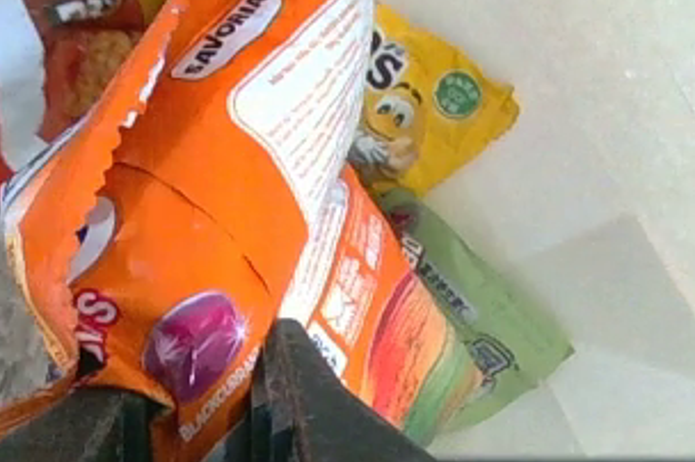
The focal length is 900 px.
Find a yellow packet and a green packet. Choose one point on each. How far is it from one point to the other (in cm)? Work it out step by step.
Yellow packet: at (433, 108), depth ≈ 30.0 cm
Green packet: at (515, 339), depth ≈ 32.6 cm
Offset in the image plane ≈ 8.7 cm
Depth offset = 32.6 − 30.0 = 2.6 cm
Straight-line distance = √(offset in the image plane² + depth offset²) = √(8.7² + 2.6²) = 9.1 cm
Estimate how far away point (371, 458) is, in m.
0.085
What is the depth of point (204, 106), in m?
0.126
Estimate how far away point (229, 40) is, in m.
0.134
